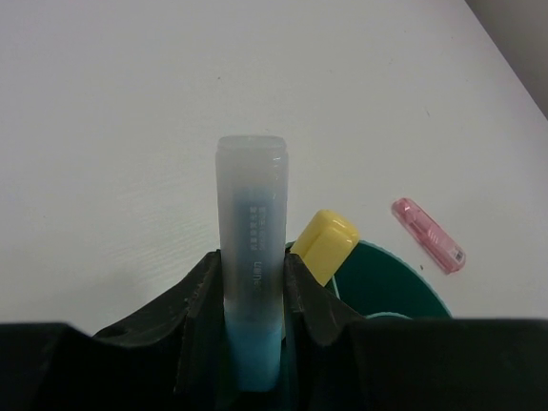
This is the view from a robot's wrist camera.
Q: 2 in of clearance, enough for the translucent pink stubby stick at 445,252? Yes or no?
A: Yes
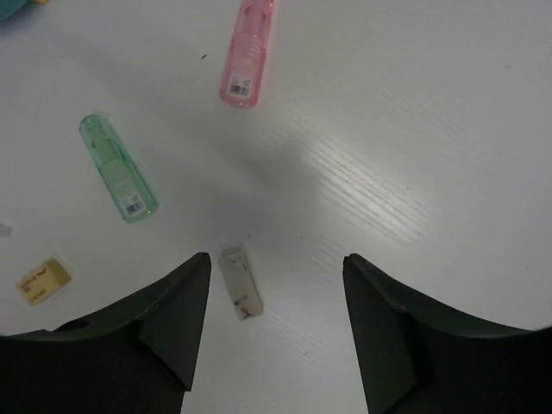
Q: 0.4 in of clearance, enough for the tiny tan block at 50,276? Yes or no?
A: No
